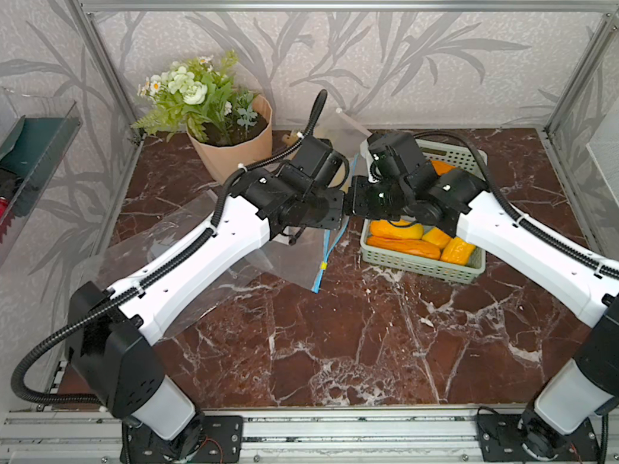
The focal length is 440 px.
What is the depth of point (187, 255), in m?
0.466
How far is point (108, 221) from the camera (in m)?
1.097
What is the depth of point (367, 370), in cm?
82.6
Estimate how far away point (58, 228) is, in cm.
93.0
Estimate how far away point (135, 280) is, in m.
0.456
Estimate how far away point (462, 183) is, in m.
0.571
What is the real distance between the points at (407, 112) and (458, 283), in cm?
50.3
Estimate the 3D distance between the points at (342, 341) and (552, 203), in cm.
62.1
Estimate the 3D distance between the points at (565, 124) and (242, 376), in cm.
105.1
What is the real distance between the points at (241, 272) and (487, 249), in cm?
57.9
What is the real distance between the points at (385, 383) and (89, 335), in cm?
54.7
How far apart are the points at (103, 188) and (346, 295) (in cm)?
67.7
